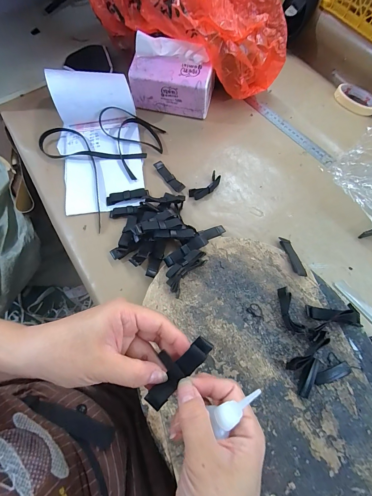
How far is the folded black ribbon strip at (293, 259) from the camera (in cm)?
37.4
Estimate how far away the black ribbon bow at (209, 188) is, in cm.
43.3
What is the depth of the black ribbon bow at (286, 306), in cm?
33.3
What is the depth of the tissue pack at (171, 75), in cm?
46.7
